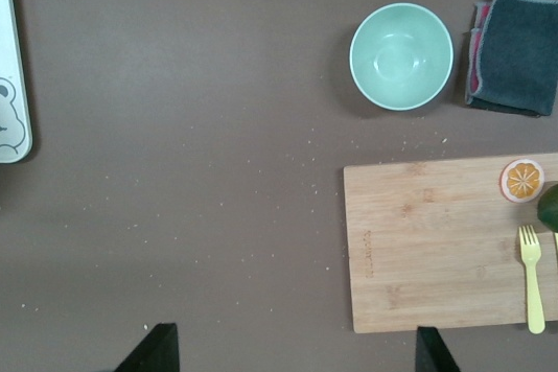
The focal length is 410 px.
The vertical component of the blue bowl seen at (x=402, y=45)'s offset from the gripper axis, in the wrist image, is 20 cm up.
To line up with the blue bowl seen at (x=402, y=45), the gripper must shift right.
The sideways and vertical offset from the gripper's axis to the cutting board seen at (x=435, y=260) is 16 cm right and 8 cm down.
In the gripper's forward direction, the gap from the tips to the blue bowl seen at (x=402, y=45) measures 36 cm.
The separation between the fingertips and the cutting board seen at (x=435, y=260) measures 42 cm.
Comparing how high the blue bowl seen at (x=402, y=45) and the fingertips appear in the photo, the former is higher.
